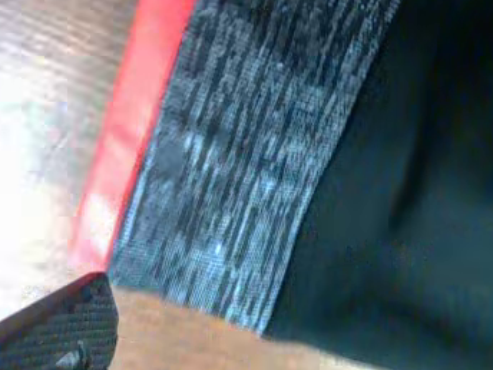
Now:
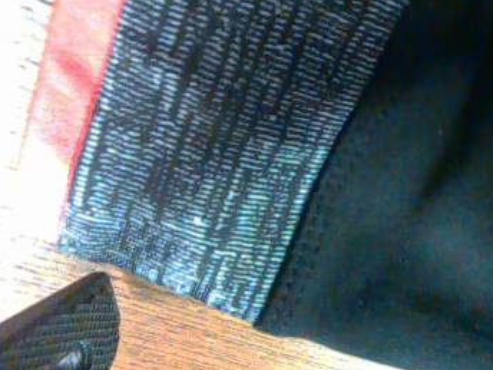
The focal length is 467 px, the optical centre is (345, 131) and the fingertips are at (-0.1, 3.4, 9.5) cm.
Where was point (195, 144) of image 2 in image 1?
[216, 188]
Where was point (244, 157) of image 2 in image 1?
[252, 196]
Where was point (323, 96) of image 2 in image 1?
[309, 146]
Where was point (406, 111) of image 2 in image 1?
[371, 156]
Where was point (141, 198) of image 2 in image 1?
[174, 234]
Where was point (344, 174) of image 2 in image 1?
[327, 207]
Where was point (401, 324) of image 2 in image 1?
[382, 329]
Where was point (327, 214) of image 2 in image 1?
[315, 239]
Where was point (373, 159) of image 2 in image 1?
[349, 194]
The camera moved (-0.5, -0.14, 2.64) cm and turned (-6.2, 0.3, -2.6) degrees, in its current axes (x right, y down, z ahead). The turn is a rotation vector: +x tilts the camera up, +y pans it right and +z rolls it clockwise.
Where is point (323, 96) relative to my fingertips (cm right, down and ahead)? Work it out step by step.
In image 1: (309, 146)
Lens distortion: small
With the camera's turn undone = (309, 146) rotated by (6.2, -0.3, 2.6) degrees = (307, 94)
Shift in x = 307 − 323 = -16 px
Pixels from centre = 307 − 345 = -38 px
Depth = (focal length × move right − pixels from centre × move ahead) ÷ shift = (467 × (-0.5) − (-38) × 2.64) ÷ (-16) = (-233.5 − (-100.32)) ÷ (-16) = -133.18 ÷ (-16) = 8.3 cm
Right of the camera = (x − centre x) × depth ÷ focal length = (323 − 345) × 8.3 ÷ 467 = -0.4 cm
Down from the camera = (y − centre y) × depth ÷ focal length = (96 − 131) × 8.3 ÷ 467 = -0.6 cm
Offset = (right, down, depth) − fingertips = (-0.4, -0.6, 8.3) − (-0.1, 3.4, 9.5) = (-0.3, -4.0, -1.2) cm
If I closed now, would that point be between the fingertips? no
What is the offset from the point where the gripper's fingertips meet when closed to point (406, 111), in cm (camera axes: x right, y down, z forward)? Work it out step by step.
In image 1: (371, 156)
Lens distortion: small
With the camera's turn undone = (371, 156) rotated by (6.2, -0.3, 2.6) degrees = (369, 107)
Shift in x = 369 − 406 = -37 px
Pixels from centre = 369 − 345 = 24 px
Depth = (focal length × move right − pixels from centre × move ahead) ÷ shift = (467 × (-0.5) − 24 × 2.64) ÷ (-37) = (-233.5 − 63.36) ÷ (-37) = -296.86 ÷ (-37) = 8.0 cm
Right of the camera = (x − centre x) × depth ÷ focal length = (406 − 345) × 8.0 ÷ 467 = 1.0 cm
Down from the camera = (y − centre y) × depth ÷ focal length = (111 − 131) × 8.0 ÷ 467 = -0.3 cm
Offset = (right, down, depth) − fingertips = (1.0, -0.3, 8.0) − (-0.1, 3.4, 9.5) = (1.1, -3.7, -1.5) cm
If I closed now, would that point be between the fingertips? no
